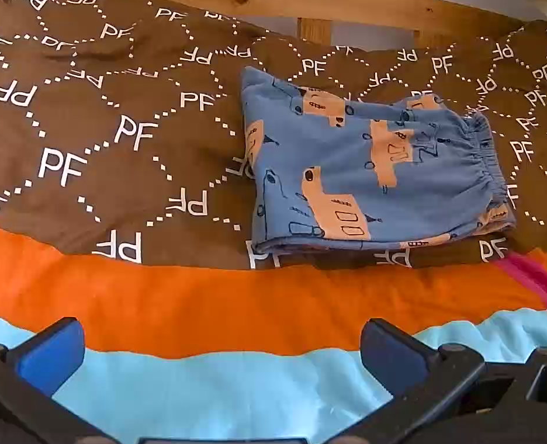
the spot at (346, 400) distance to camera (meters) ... 0.216
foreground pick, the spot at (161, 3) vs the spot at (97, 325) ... spot at (97, 325)
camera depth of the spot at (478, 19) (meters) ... 0.604
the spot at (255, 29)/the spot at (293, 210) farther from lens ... spot at (255, 29)
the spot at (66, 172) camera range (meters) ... 0.277
